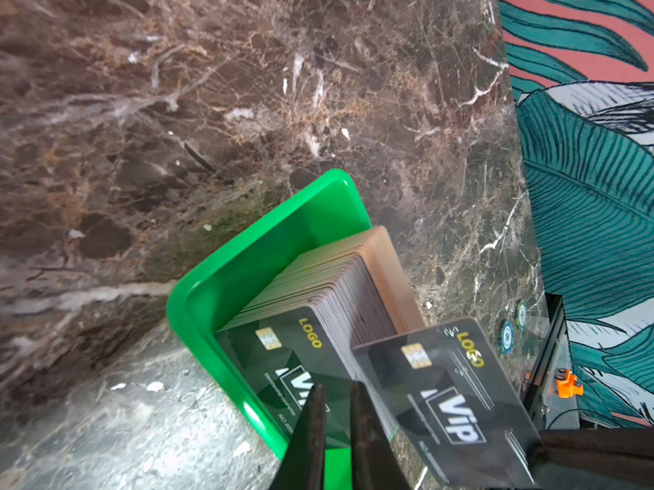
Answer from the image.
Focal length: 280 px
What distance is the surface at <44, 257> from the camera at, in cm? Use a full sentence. In this image, the depth of the surface at <44, 257> is roughly 10.2cm.
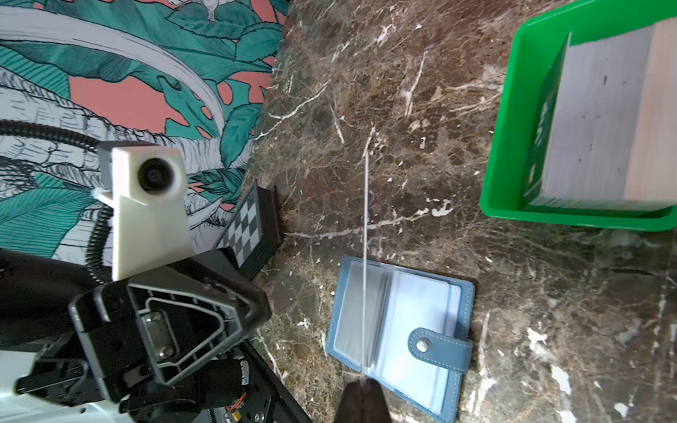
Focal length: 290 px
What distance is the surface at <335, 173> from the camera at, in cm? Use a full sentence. In this image, the depth of the surface at <335, 173> is roughly 41.0cm.
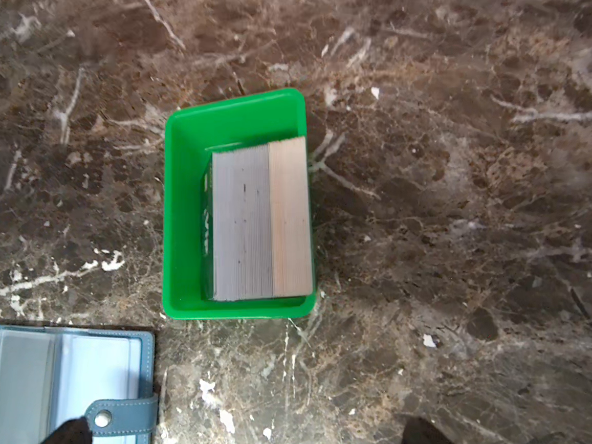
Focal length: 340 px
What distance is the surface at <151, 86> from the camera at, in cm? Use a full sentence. In this image, the depth of the surface at <151, 86> is roughly 28.5cm.
